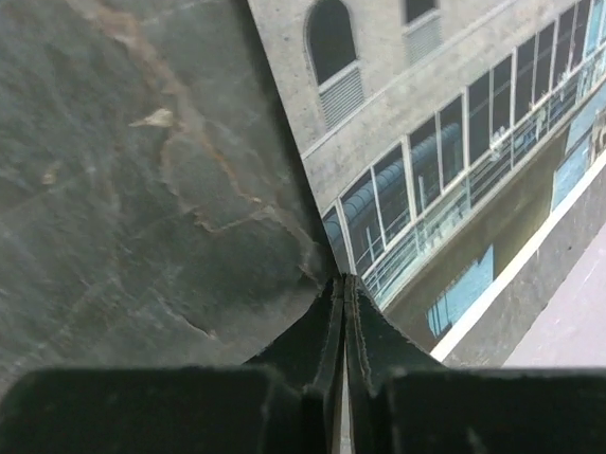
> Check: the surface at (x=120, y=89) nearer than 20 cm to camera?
Yes
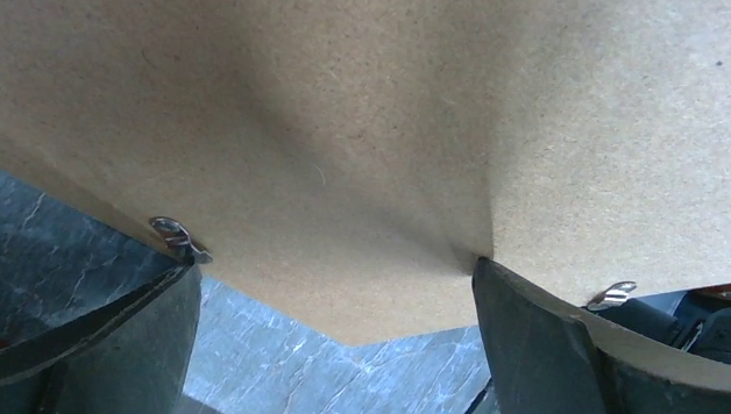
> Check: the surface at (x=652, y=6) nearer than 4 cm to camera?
No
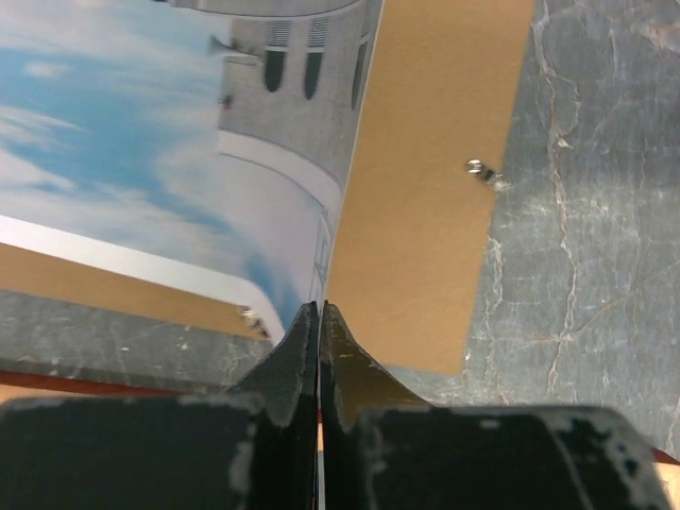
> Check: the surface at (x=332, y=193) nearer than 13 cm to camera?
No
